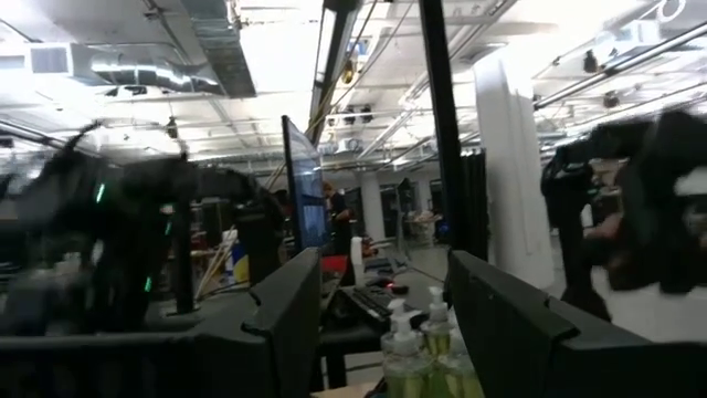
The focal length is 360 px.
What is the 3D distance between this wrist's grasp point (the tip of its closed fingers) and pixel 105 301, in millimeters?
310

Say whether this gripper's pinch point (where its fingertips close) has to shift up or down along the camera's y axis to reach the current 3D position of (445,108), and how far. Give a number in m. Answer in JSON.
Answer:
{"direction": "up", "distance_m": 0.191}

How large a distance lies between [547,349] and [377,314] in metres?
0.939

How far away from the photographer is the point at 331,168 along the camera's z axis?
5.649 metres

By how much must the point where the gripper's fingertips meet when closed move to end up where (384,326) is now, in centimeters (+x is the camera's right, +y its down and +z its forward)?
(6.1, 29.4, 79.2)

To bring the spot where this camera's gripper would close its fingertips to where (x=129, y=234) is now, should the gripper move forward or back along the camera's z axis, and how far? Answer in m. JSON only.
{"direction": "forward", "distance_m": 0.222}

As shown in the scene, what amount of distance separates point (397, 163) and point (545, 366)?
563.0cm

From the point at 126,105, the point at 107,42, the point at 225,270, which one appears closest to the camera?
the point at 225,270

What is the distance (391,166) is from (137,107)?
3.612 metres

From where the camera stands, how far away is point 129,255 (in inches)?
12.92

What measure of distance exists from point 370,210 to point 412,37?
104.43 inches

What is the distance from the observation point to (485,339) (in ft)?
0.271

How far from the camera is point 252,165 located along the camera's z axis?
554.3 centimetres

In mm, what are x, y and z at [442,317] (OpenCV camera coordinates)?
(129, 173, 537)

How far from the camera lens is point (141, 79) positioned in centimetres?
347.7

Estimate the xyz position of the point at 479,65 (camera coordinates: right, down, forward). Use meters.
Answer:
(1.519, -1.682, 4.391)

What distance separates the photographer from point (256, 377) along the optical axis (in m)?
0.055

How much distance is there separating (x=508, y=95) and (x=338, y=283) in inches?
149.51

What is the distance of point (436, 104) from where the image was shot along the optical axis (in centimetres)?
66.0

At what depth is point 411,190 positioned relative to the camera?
558.0 cm

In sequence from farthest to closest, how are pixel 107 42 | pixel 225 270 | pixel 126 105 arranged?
pixel 126 105
pixel 107 42
pixel 225 270

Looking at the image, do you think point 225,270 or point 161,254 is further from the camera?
point 225,270

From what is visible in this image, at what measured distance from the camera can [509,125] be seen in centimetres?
415.4

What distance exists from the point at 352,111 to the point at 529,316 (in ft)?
18.755

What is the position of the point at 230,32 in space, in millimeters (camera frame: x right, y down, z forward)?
(-1013, -1360, 2852)

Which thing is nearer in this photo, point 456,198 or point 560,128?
point 456,198
